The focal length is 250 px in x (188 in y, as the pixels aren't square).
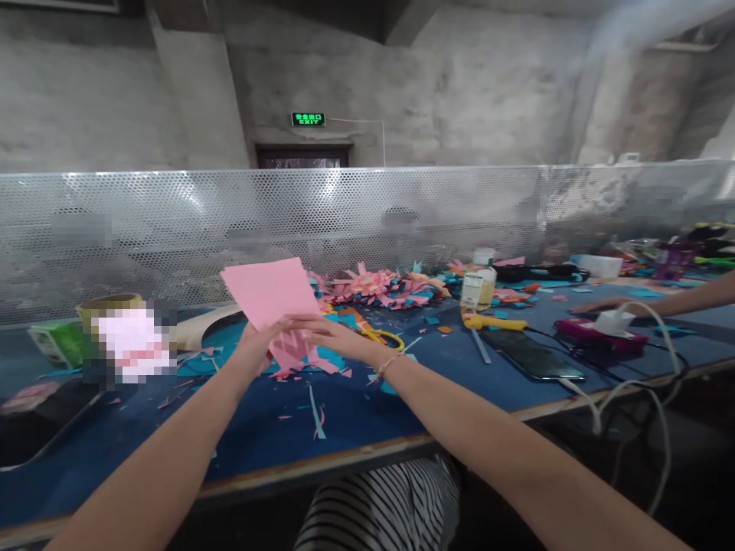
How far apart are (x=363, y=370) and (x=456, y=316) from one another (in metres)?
0.316

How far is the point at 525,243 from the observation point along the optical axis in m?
1.118

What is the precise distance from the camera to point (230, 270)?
0.328m

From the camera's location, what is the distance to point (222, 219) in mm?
1108

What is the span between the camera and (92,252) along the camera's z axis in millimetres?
925

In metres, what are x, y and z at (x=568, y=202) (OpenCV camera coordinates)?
(0.710, -0.348, 1.042)

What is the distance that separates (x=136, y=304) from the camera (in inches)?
13.64

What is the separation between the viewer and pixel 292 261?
412 mm

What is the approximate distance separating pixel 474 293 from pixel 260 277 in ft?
1.698

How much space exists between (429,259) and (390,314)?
43.2 cm

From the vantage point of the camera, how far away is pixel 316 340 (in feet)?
1.054

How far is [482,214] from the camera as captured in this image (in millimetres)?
1109

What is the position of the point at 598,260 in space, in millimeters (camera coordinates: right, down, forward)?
(760, -64, 984)

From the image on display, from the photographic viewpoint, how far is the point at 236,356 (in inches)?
11.37

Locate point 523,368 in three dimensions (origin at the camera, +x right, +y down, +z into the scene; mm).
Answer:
(236, 192, 428)

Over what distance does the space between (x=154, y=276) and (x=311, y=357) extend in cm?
102.2
